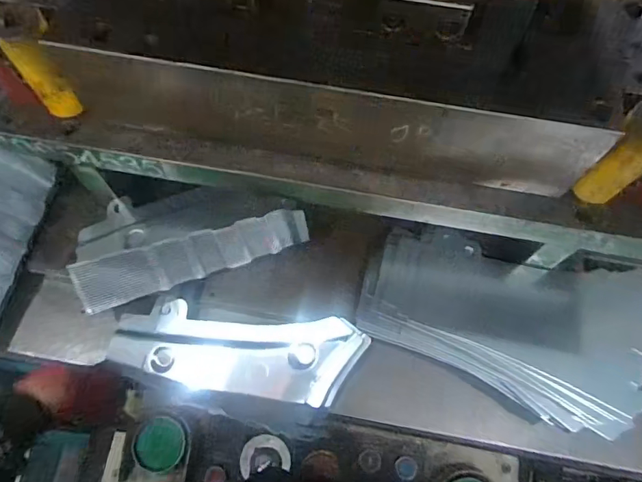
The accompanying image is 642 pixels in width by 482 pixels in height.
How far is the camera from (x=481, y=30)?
1.305 ft

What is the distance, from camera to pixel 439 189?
1.706 feet

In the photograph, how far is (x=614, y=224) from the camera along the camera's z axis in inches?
19.75

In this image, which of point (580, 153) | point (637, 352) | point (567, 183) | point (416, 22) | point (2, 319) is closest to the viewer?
point (416, 22)

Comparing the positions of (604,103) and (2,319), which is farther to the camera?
(2,319)

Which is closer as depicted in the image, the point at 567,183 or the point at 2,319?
the point at 567,183

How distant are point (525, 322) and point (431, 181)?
23.6 cm

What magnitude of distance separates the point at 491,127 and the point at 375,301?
257 millimetres

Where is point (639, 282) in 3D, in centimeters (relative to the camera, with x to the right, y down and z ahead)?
(40.8, 5.3, 60.3)

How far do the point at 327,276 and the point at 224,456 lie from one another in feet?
0.918

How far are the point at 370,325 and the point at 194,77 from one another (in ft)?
1.182

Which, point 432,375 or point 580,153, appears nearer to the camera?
point 580,153

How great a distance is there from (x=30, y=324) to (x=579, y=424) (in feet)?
2.364

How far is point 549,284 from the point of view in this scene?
0.612 meters

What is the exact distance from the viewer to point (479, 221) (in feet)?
1.740

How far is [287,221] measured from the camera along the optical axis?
1.850 ft

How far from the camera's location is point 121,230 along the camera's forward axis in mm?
621

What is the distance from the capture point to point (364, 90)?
43.3 cm

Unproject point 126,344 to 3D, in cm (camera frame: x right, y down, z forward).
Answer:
(-25.3, 13.5, 61.1)

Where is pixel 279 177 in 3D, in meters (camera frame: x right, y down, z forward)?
(-0.047, -0.072, 0.538)

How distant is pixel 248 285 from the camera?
64.7 centimetres

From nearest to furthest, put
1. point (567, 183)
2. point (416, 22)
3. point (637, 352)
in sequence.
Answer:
point (416, 22) < point (567, 183) < point (637, 352)

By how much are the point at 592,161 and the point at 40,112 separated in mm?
587
